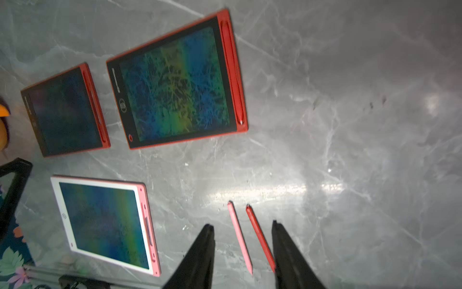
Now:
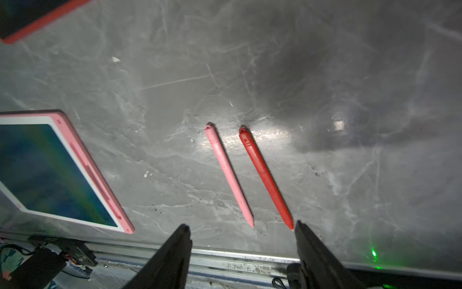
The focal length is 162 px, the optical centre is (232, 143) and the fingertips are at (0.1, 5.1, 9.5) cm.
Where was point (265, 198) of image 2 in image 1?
[260, 251]
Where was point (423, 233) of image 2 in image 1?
[358, 284]
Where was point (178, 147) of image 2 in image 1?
[209, 212]
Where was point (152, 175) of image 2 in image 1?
[188, 229]
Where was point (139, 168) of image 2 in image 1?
[181, 223]
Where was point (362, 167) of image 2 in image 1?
[313, 234]
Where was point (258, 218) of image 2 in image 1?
[256, 267]
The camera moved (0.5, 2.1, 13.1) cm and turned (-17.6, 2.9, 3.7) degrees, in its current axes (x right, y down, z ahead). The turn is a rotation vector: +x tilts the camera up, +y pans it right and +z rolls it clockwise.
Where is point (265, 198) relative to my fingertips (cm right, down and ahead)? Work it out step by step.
Same point in image 1: (260, 251)
Lens distortion: small
With the camera's turn undone = (260, 251) rotated by (17.6, -2.9, -3.7) degrees = (253, 188)
Disparity in x = 253 − 265 = -12 px
Pixels from centre = 253 − 232 = 21 px
Depth = (focal length × move right − pixels from centre × move ahead) / disparity = (162 × 0.5 − 21 × 13.1) / (-12) = (81 − 275.1) / (-12) = -194.1 / (-12) = 16.2 cm
Right of the camera ≈ 3.2 cm
Down from the camera ≈ 5.2 cm
From the fingertips = (right, down, depth) − fingertips = (3.2, 5.2, 16.2) − (0.1, 5.1, 9.5) = (3.1, 0.1, 6.7) cm
Between the fingers? no
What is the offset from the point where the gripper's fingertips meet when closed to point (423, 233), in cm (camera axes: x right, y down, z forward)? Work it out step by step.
Same point in image 1: (358, 284)
Lens distortion: small
With the camera's turn undone = (358, 284) rotated by (17.6, -2.9, -3.7) degrees = (331, 204)
Disparity in x = 331 − 423 = -92 px
Pixels from centre = 331 − 232 = 99 px
Depth = (focal length × move right − pixels from centre × move ahead) / disparity = (162 × 0.5 − 99 × 13.1) / (-92) = (81 − 1296.9) / (-92) = -1215.9 / (-92) = 13.2 cm
Right of the camera ≈ 15.6 cm
Down from the camera ≈ 6.9 cm
From the fingertips = (right, down, depth) − fingertips = (15.6, 6.9, 13.2) − (0.1, 5.1, 9.5) = (15.5, 1.8, 3.7) cm
Between the fingers? no
